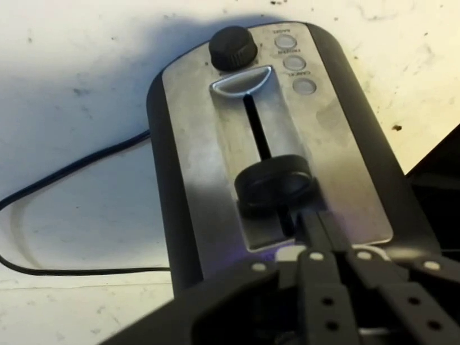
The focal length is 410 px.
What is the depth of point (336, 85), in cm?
23.3
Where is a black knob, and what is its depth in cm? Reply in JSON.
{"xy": [274, 182], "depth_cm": 18.9}
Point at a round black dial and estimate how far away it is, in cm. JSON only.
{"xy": [232, 48], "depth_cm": 23.1}
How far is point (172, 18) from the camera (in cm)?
26.8
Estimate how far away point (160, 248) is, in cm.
50.8
